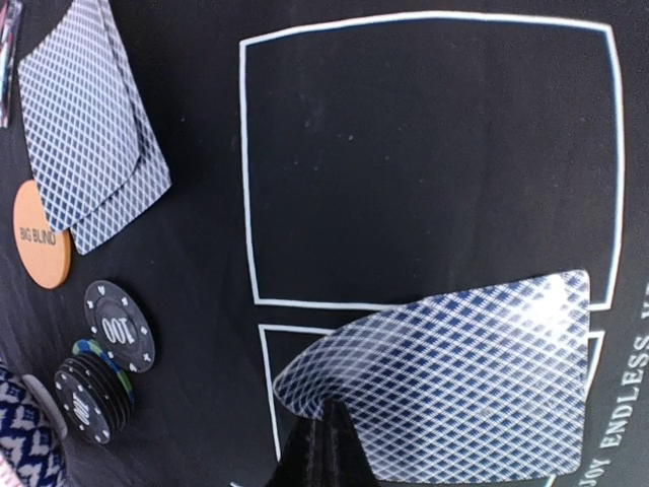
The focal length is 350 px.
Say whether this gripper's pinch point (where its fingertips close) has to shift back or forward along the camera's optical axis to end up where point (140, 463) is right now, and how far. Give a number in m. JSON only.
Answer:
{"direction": "forward", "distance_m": 0.041}

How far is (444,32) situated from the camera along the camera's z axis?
0.07 metres

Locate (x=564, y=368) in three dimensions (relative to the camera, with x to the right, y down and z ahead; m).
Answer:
(0.064, 0.034, 0.071)

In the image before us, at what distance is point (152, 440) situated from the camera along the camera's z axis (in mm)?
125

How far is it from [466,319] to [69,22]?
168 mm

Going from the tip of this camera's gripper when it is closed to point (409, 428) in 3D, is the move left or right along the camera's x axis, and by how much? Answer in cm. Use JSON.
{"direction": "right", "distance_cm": 2.5}

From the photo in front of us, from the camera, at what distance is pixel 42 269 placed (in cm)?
12.1

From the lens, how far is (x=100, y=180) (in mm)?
98

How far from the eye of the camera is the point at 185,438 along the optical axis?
0.12 meters

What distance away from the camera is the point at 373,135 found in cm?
7.5

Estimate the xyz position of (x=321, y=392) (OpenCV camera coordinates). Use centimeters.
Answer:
(0.0, 4.3, 9.2)

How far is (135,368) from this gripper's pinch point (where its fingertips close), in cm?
7.4

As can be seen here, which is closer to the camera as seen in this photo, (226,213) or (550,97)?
(550,97)

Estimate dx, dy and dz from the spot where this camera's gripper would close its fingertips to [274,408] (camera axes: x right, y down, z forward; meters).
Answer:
(-0.015, 0.001, 0.006)

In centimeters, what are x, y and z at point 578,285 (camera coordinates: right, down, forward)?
(6.2, 1.1, 6.8)

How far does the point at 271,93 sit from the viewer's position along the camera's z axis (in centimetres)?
7.9

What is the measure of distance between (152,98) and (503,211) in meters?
0.10

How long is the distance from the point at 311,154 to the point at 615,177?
0.07 metres

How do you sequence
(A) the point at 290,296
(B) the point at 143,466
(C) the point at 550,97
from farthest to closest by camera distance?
(B) the point at 143,466 → (A) the point at 290,296 → (C) the point at 550,97

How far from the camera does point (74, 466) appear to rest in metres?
0.17

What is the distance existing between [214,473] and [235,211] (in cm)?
11.1

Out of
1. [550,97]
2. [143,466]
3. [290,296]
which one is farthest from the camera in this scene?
[143,466]

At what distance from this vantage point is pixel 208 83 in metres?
0.08

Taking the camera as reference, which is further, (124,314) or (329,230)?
(124,314)

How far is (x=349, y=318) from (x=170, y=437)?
10.1cm

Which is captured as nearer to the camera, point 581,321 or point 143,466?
point 581,321

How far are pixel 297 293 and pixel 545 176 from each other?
6.7 centimetres
